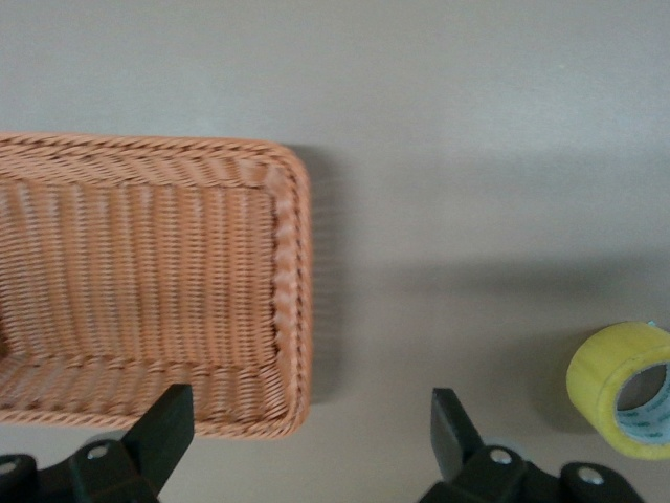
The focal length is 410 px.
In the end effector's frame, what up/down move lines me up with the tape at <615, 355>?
Down 0.039 m
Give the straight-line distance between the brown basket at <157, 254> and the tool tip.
Approx. 0.267 m
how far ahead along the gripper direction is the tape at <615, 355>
Approx. 0.178 m
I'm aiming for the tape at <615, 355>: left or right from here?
Right
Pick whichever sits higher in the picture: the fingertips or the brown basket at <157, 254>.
The brown basket at <157, 254>
